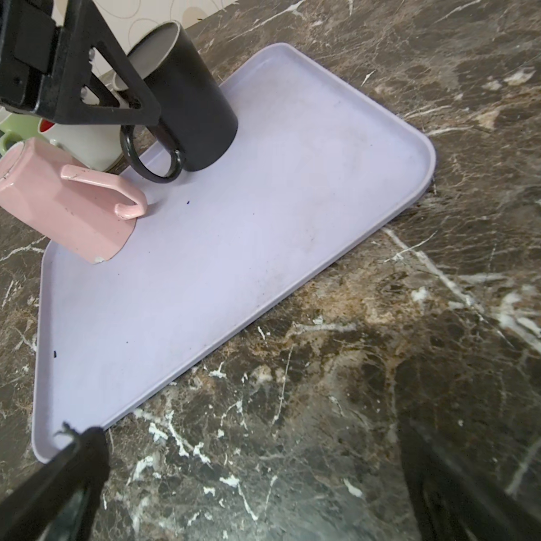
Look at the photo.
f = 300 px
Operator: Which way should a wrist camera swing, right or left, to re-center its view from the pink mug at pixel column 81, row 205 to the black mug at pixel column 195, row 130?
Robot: right
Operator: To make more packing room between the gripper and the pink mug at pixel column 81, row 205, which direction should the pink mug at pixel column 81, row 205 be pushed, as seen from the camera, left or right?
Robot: left
